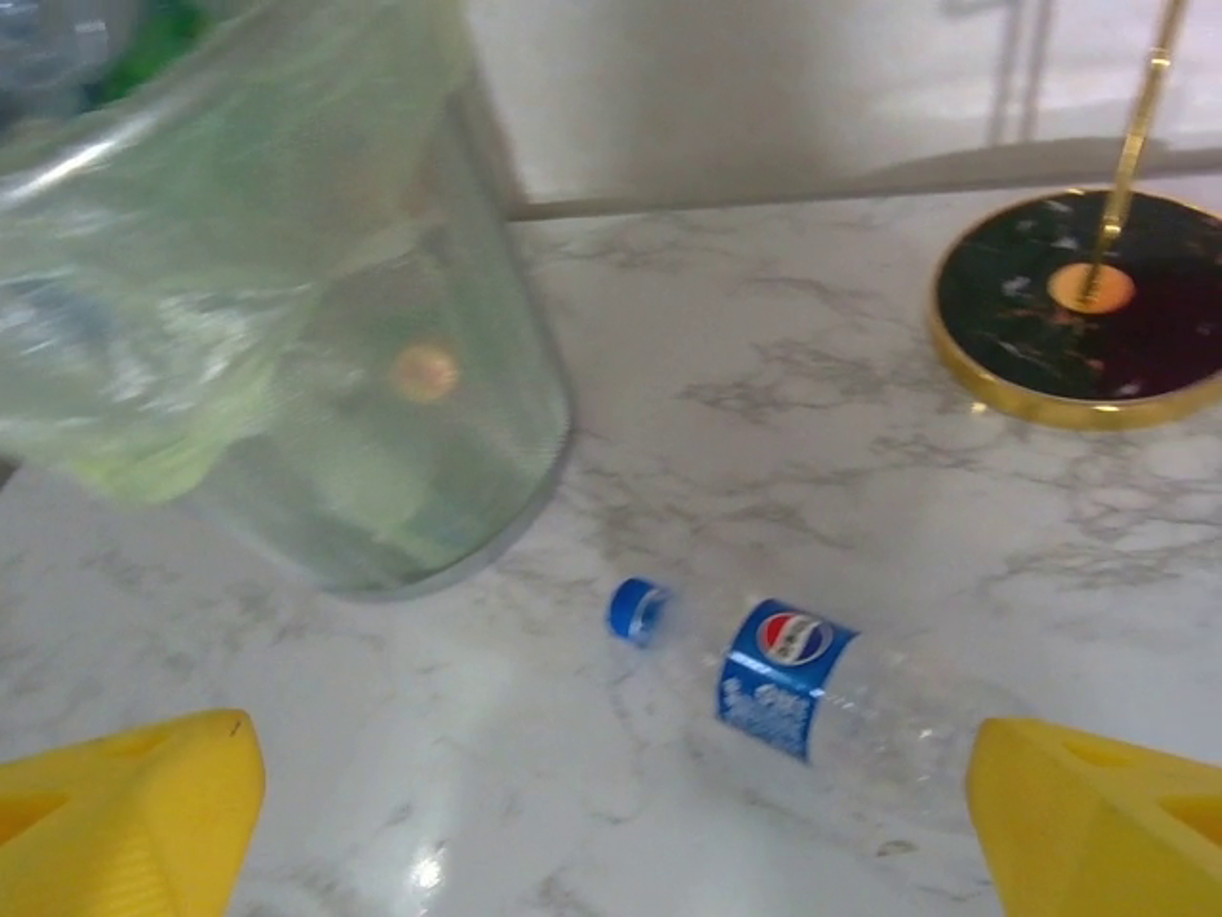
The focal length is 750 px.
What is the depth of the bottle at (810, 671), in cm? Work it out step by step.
Actual span ≈ 5.4 cm
Edges: (775, 747), (834, 623)
Span in pixels = √((834 − 775)² + (747 − 623)²) = 137 px
Distance from the camera = focal length × actual span / span in pixels = 750 × 5.4 / 137 = 29.6 cm
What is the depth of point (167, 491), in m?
0.29
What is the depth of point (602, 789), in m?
0.34
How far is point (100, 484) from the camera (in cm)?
26.4
